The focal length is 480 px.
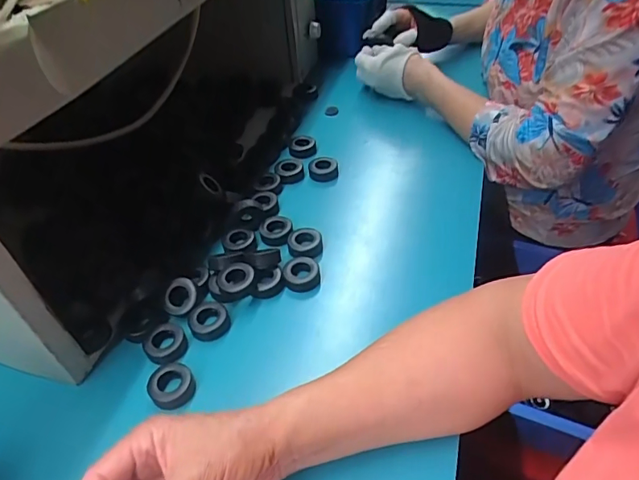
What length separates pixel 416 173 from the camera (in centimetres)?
64.4

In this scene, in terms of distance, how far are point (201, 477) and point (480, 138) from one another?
51.6 cm

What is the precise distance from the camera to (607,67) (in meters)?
0.517

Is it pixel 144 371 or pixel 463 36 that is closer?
pixel 144 371

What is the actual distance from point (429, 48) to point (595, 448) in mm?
845

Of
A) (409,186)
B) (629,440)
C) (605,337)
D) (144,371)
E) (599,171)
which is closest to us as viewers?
(629,440)

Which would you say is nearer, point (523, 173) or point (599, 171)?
point (523, 173)

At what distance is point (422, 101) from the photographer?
76.4cm

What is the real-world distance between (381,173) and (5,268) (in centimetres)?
44.0

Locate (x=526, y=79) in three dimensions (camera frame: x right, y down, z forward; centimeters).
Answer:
(28.6, -22.2, 66.3)

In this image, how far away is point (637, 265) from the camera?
0.273 m

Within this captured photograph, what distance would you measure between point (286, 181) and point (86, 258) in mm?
265

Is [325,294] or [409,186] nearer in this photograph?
[325,294]

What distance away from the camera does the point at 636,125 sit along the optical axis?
0.688 metres

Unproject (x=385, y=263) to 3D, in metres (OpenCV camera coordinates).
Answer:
(0.076, 0.027, 0.547)

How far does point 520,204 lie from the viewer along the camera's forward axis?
789 mm

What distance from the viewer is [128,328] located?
1.548 ft

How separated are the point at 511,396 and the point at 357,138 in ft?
1.499

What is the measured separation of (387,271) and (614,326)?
0.918ft

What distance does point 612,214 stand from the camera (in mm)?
752

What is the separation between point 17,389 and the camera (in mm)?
445

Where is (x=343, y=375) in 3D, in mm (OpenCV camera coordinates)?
(17, 96, 340)

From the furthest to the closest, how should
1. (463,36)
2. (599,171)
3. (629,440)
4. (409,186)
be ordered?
1. (463,36)
2. (599,171)
3. (409,186)
4. (629,440)
